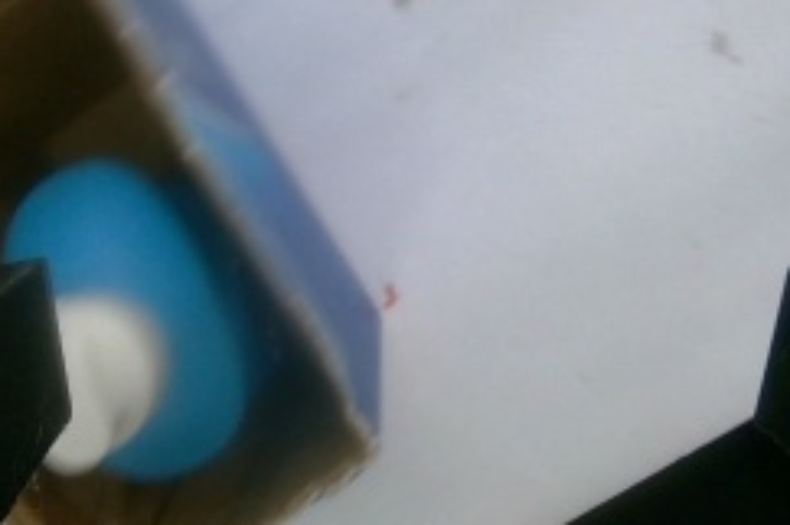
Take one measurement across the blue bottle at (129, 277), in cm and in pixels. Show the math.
Real size ≈ 8.4 cm
Edge pixels: (105, 161), (171, 477)
Apparent size = √((171 - 105)² + (477 - 161)²) = 323 px
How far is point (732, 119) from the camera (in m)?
0.319
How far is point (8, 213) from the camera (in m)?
0.267
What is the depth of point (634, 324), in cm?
33.3
